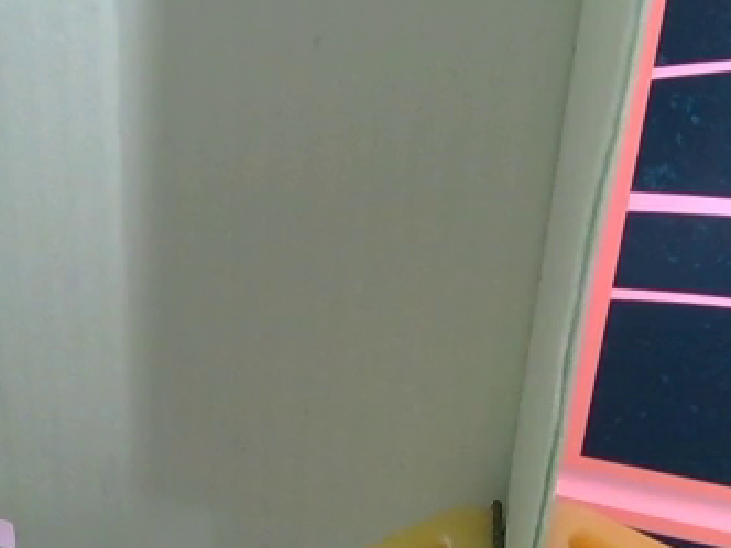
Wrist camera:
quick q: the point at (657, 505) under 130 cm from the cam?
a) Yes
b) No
a) Yes
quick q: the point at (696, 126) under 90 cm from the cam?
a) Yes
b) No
a) Yes
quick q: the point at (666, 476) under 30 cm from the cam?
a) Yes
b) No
b) No
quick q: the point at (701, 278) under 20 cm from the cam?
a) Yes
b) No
b) No
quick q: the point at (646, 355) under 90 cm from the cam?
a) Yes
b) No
a) Yes
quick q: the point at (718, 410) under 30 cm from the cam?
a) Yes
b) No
b) No
